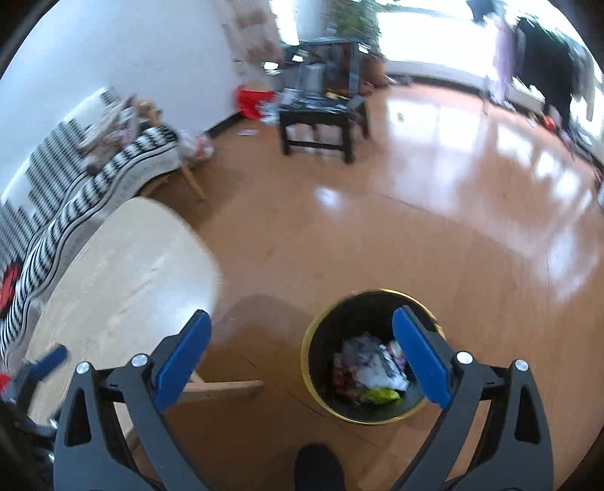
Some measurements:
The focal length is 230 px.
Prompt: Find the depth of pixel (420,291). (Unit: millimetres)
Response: 642

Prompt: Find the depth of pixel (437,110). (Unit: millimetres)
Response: 1426

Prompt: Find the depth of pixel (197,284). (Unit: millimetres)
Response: 257

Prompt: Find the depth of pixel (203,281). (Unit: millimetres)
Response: 259

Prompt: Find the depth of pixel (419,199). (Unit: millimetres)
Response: 867

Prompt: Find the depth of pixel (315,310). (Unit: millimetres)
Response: 680

